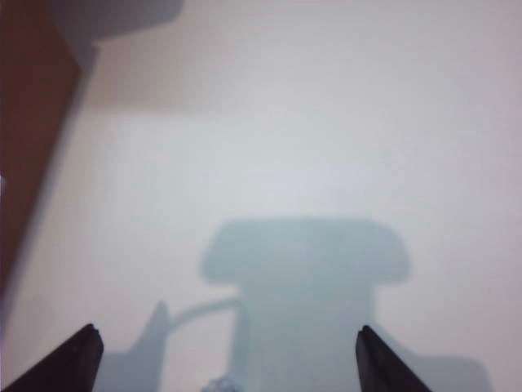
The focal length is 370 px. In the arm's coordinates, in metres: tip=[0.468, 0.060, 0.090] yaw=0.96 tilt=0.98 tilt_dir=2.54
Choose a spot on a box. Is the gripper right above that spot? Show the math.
Box: at (28, 122)
Spot straight below the gripper: (245, 348)
Offset right in the picture ≈ -0.095 m
Offset up in the picture ≈ 0.085 m
Picture right, in the arm's axes = (cos(yaw), sin(yaw)) = (cos(0.96), sin(0.96)) = (0.574, 0.819)
Picture up, in the arm's axes = (-sin(yaw), cos(yaw)) = (-0.819, 0.574)
Move = offset right · picture right + offset up · picture up = -0.095 · (0.574, 0.819) + 0.085 · (-0.819, 0.574) = (-0.124, -0.029) m
New position = tip + move = (0.468, 0.060) + (-0.124, -0.029) = (0.344, 0.031) m
Length of the move = √((-0.124)² + (-0.029)²) = 0.127 m
Lined up (within 0.02 m)? 0.127 ≥ 0.02, so no
